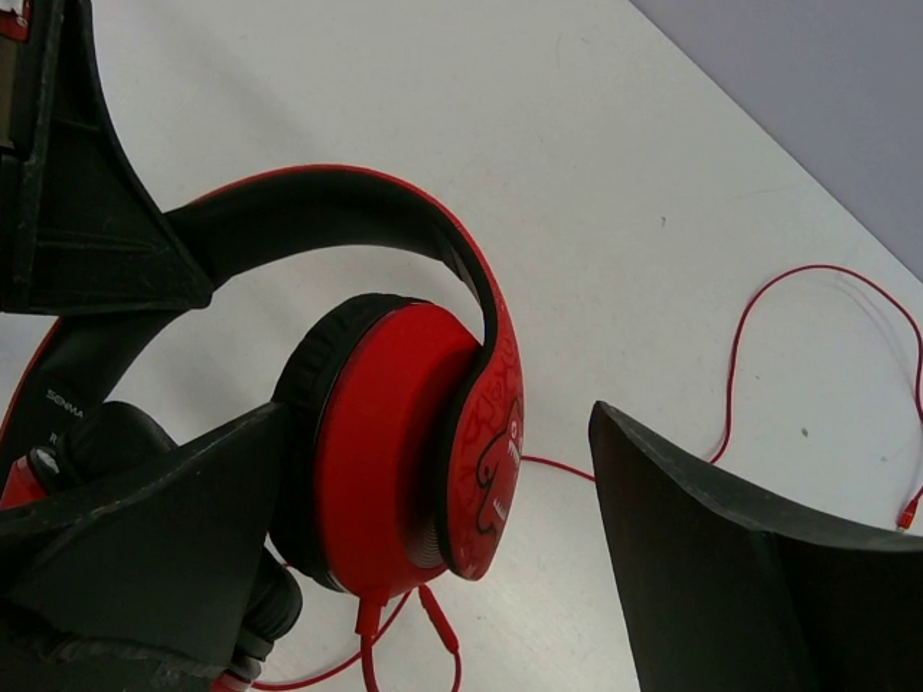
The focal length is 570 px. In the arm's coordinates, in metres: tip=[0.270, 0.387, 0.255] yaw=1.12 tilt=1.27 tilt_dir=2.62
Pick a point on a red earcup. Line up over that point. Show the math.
Red earcup: at (391, 434)
Spot straight below the gripper: (438, 417)
Gap right in the image ≈ -0.013 m
Gap up in the image ≈ -0.006 m
Image right, in the arm's axes = (cos(yaw), sin(yaw)) = (cos(1.12), sin(1.12)) = (0.436, 0.900)
Image up, in the arm's axes = (-sin(yaw), cos(yaw)) = (-0.900, 0.436)
Move = gap right × image right + gap up × image up = -0.013 × (0.436, 0.900) + (-0.006) × (-0.900, 0.436) = (0.000, -0.014) m
New position = tip + move = (0.270, 0.387) + (0.000, -0.014) = (0.270, 0.373) m
Length of the move = √(0.000² + (-0.014)²) = 0.014 m
Already lined up (within 0.02 m)? 0.014 < 0.02, so yes
